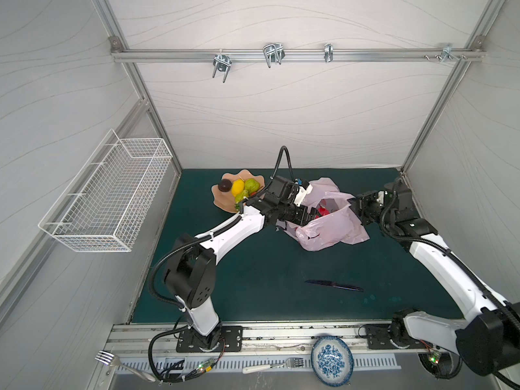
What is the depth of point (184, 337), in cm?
74.9
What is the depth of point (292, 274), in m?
0.897
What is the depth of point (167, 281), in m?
0.482
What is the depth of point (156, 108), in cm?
100.4
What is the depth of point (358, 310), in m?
0.806
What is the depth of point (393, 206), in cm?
61.0
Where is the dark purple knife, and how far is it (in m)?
(321, 282), 0.872 m
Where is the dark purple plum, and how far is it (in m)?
(224, 185), 1.078 m
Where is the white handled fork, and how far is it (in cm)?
(291, 362), 71.4 cm
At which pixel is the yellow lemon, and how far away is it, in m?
(238, 185), 1.106 m
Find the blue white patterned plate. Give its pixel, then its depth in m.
(332, 358), 0.713 m
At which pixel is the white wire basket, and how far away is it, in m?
(131, 172), 0.786 m
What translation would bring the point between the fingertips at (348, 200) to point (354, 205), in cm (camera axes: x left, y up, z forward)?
0.1, -1.6, -7.4
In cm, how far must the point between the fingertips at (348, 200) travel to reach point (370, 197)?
10.5
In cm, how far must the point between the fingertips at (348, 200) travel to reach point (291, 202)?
21.5
